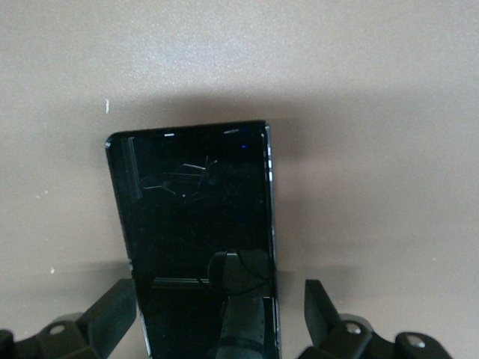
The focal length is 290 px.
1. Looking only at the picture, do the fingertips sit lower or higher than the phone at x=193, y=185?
lower
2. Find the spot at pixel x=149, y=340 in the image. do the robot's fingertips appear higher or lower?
higher
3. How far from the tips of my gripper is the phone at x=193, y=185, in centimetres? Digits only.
7.2
